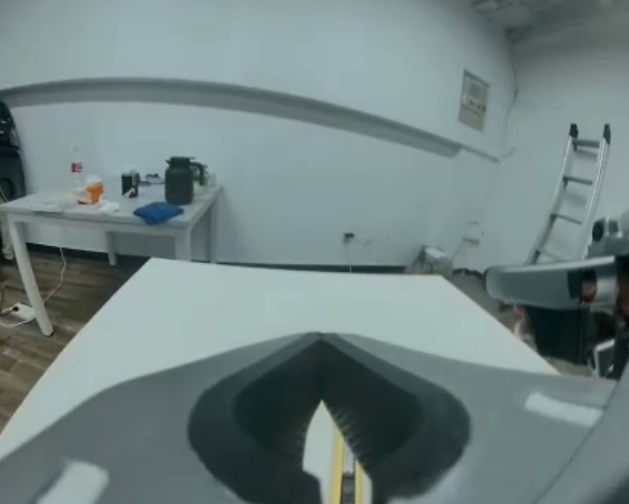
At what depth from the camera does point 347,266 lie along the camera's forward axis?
84.38 inches

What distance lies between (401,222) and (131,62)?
8.332ft

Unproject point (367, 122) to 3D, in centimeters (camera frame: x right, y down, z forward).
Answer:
(42.5, -102.1, 162.8)

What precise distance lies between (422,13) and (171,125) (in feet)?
7.390

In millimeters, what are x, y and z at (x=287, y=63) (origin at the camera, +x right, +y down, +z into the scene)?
(-190, -1279, 1267)

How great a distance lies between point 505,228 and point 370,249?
1.552 m

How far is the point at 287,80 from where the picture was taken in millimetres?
1321

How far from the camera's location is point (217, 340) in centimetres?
33.7

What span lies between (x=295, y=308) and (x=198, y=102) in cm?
161.2

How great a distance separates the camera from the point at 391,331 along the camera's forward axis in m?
0.419

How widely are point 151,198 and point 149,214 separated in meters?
0.333

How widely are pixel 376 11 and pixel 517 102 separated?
1888mm

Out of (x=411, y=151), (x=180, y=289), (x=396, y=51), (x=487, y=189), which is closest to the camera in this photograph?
(x=180, y=289)

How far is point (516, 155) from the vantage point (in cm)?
187.8

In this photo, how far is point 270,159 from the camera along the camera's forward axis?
1590 mm

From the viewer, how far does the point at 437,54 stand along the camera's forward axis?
1423mm

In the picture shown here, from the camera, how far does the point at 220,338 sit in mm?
342

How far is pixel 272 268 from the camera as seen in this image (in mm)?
1957

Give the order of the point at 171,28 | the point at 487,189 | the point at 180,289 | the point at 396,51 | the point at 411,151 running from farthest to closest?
the point at 487,189
the point at 411,151
the point at 396,51
the point at 171,28
the point at 180,289

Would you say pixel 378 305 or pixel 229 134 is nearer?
pixel 378 305

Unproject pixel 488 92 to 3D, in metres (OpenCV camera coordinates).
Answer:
(1.802, -1.559, 1.680)

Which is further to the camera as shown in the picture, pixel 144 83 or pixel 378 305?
pixel 144 83
